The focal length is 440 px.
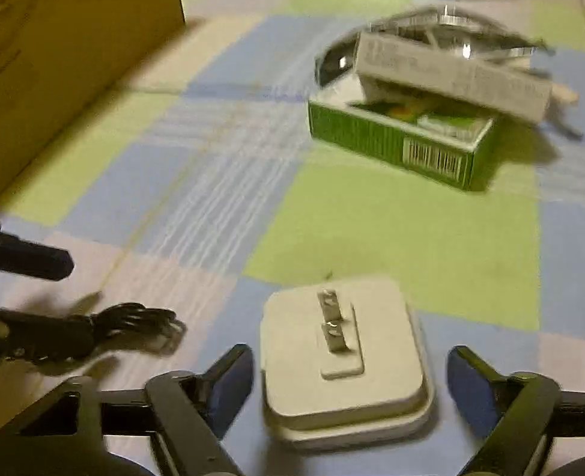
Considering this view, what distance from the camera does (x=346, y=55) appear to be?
0.305 metres

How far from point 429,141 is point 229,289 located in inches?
5.38

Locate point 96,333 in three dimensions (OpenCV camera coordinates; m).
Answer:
(-0.094, 0.044, 0.195)

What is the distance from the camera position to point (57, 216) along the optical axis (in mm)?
280

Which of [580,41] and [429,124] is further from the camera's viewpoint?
[580,41]

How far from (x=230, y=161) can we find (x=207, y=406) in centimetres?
21.7

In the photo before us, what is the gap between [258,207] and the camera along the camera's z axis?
25.9cm

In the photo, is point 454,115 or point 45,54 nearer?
point 454,115

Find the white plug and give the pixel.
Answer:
[345,366]

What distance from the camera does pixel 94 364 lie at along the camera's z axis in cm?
19.8

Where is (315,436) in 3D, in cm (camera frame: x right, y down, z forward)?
(0.6, 6.1, 13.0)

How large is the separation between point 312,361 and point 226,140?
212 mm

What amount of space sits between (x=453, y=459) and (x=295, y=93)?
0.286 metres

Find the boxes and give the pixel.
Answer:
[411,113]

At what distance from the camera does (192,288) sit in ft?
0.734

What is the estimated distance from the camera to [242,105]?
0.342 meters

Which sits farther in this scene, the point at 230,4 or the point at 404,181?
the point at 230,4

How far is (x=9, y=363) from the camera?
0.663 feet

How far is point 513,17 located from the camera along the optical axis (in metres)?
0.424
